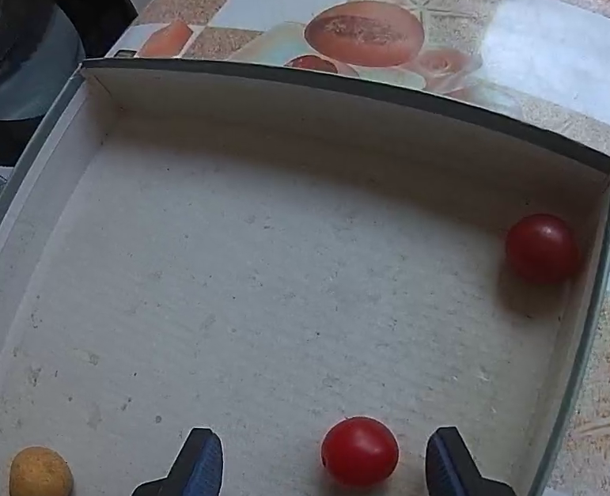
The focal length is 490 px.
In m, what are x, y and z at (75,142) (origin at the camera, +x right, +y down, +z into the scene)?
(-0.101, -0.049, 0.196)

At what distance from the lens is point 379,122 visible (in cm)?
15.0

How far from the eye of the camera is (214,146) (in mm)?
187

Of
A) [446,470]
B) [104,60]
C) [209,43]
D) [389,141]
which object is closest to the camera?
[446,470]

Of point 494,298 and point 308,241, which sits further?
point 308,241

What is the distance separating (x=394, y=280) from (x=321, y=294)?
2.3 cm

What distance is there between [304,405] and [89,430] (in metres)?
0.082

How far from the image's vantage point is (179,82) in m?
0.176

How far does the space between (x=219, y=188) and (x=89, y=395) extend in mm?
91

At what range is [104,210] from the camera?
192 mm

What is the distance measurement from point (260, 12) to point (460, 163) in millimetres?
136

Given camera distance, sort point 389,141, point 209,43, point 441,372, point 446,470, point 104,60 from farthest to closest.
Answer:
1. point 209,43
2. point 104,60
3. point 389,141
4. point 441,372
5. point 446,470

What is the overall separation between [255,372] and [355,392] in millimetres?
32

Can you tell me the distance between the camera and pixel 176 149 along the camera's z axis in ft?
0.632

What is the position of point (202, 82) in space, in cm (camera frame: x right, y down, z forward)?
(-3.8, -6.2, 17.1)

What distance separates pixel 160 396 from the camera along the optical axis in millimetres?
153

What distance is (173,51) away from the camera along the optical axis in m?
0.226

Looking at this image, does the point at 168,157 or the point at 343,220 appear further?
the point at 168,157

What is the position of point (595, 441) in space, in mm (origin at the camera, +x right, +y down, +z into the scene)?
(85, 54, 115)

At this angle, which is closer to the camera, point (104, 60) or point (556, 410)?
point (556, 410)

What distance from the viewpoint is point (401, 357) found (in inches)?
5.42

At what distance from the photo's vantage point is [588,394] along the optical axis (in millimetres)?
121

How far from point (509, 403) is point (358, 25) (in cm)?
16.5
